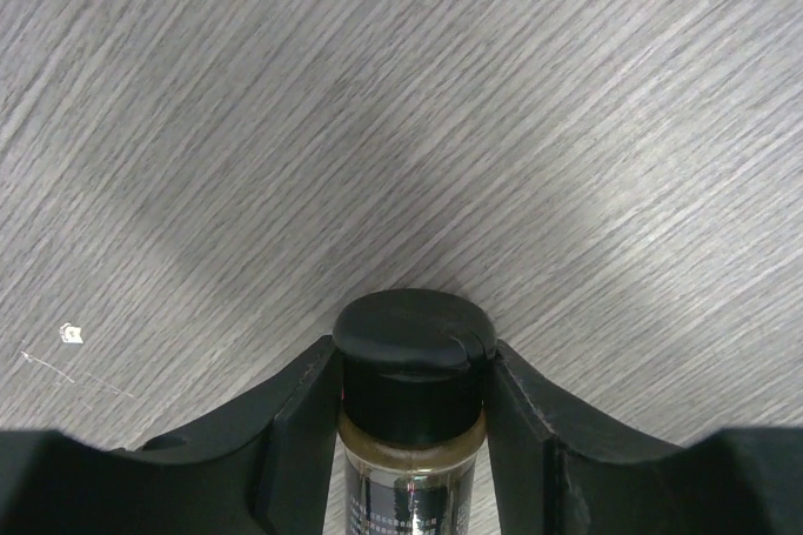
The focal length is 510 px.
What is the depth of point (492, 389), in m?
0.12
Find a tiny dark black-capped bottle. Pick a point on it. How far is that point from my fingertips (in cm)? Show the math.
Where the fingertips would meet: pixel (410, 350), depth ≈ 14.9 cm
Tiny dark black-capped bottle: pixel (414, 335), depth ≈ 12.3 cm
Forward = object depth - fingertip depth = 12.3 - 14.9 = -2.6 cm
Right of the fingertips ≈ 0.2 cm
Down from the fingertips ≈ -0.7 cm
Distance = sqrt(forward^2 + right^2 + down^2) = sqrt((-2.6)^2 + 0.2^2 + (-0.7)^2) = 2.7 cm
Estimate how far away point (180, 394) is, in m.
0.17
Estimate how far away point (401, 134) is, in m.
0.13
